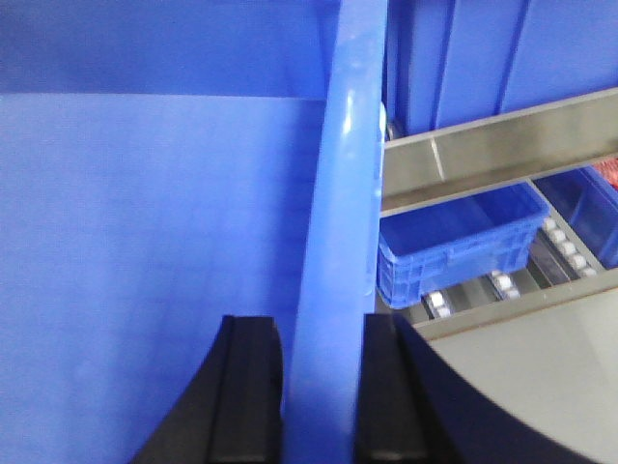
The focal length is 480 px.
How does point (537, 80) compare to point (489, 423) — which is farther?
point (537, 80)

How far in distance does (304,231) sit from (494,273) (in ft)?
2.540

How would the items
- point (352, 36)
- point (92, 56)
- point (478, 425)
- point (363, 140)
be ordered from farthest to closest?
1. point (92, 56)
2. point (352, 36)
3. point (363, 140)
4. point (478, 425)

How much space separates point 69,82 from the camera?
338 mm

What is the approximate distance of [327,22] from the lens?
0.323 m

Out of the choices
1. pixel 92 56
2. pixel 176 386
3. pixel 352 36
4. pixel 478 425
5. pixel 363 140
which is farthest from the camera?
pixel 92 56

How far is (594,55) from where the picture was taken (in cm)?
42.8

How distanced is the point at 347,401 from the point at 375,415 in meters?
0.012

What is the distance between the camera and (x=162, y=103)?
332mm

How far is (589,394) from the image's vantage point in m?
0.999

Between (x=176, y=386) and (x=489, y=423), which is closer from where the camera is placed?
(x=489, y=423)

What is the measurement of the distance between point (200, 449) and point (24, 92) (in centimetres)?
37.2

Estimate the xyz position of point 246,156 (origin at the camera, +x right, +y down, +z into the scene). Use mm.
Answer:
(-41, -39, 314)

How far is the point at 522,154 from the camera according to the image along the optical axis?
495 mm

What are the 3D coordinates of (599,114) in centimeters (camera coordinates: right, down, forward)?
(28.9, -10.0, 47.4)

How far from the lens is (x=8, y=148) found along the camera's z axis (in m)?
0.345

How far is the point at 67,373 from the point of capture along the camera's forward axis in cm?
27.4

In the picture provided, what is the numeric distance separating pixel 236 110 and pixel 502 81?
10.18 inches

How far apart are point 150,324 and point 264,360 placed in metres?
0.212

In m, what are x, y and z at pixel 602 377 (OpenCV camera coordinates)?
(0.621, 0.346, 1.006)

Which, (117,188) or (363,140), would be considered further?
(117,188)

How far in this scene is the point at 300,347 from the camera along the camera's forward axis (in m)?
0.105

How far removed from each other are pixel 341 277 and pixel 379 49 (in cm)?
11.5
